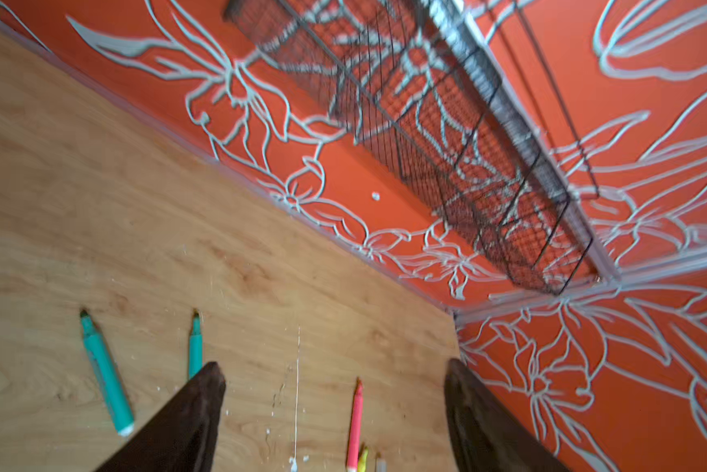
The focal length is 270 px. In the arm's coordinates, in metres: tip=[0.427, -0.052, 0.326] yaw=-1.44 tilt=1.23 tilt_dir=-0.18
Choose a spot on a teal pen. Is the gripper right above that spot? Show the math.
Teal pen: pixel (115, 398)
Going straight down, the gripper lands at: (125, 421)
Gap right in the picture ≈ -0.018 m
Gap up in the picture ≈ 0.017 m
Picture right, in the arm's axes = (cos(yaw), sin(yaw)) = (cos(-1.44), sin(-1.44)) = (0.130, -0.991)
Picture up, in the arm's axes = (-sin(yaw), cos(yaw)) = (0.991, 0.130)
Move = gap right × picture right + gap up × picture up = -0.018 × (0.130, -0.991) + 0.017 × (0.991, 0.130) = (0.015, 0.020) m
Target = tip + move = (0.427, -0.052) + (0.015, 0.020) = (0.442, -0.032) m
Length of the move = √(0.015² + 0.020²) = 0.025 m
Lined up (within 0.02 m)? 0.025 ≥ 0.02, so no
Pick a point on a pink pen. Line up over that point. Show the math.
Pink pen: pixel (353, 445)
Going straight down, the gripper lands at: (125, 421)
Gap right in the picture ≈ 0.322 m
Gap up in the picture ≈ -0.022 m
Picture right, in the arm's axes = (cos(yaw), sin(yaw)) = (cos(-1.44), sin(-1.44)) = (0.130, -0.991)
Picture up, in the arm's axes = (-sin(yaw), cos(yaw)) = (0.991, 0.130)
Move = gap right × picture right + gap up × picture up = 0.322 × (0.130, -0.991) + (-0.022) × (0.991, 0.130) = (0.020, -0.322) m
Target = tip + move = (0.427, -0.052) + (0.020, -0.322) = (0.447, -0.374) m
Length of the move = √(0.020² + (-0.322)²) = 0.323 m
Lined up before moving (within 0.02 m)? 0.323 ≥ 0.02, so no
